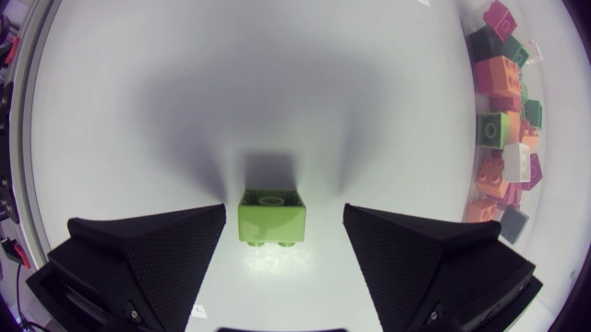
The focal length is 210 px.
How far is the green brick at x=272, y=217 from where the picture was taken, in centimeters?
About 9.3 centimeters.
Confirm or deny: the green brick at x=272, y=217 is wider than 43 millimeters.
Nope.
